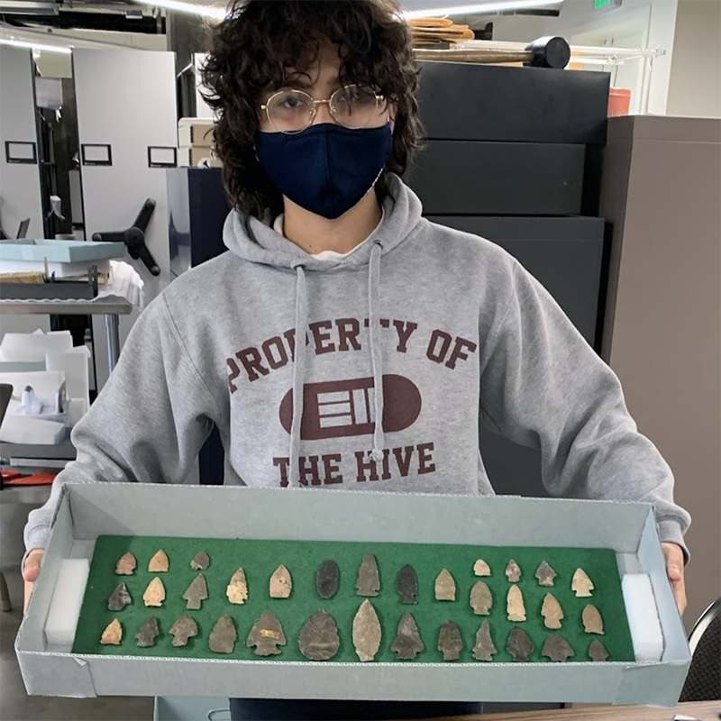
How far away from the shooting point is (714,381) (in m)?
1.83

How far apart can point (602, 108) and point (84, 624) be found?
1562mm

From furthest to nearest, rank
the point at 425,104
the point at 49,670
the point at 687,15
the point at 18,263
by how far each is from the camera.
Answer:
the point at 687,15 → the point at 18,263 → the point at 425,104 → the point at 49,670

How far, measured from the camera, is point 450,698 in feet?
2.24

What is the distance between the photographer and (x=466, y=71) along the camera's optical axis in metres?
1.59

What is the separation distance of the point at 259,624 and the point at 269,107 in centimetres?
67

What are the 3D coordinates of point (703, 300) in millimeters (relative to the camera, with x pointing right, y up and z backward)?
(844, 148, -1771)

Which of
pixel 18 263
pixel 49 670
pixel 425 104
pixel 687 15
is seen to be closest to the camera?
pixel 49 670

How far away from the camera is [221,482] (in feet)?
5.93

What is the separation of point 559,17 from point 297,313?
22.9 ft

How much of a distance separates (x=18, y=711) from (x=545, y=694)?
2089mm

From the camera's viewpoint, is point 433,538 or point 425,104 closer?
point 433,538

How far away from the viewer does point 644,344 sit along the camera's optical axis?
178cm

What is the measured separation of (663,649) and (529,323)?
1.57ft

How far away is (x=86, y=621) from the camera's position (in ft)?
2.42

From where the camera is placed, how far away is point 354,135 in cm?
100

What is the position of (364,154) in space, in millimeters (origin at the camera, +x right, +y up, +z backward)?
(6, 292, -1019)

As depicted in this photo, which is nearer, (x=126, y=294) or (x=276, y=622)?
(x=276, y=622)

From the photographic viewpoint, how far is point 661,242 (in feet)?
5.62

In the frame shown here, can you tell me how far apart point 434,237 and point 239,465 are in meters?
0.44

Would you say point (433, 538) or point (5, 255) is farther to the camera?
point (5, 255)

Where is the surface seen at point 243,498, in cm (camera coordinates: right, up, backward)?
(-13, -16, -81)

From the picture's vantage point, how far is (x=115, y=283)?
2570 mm
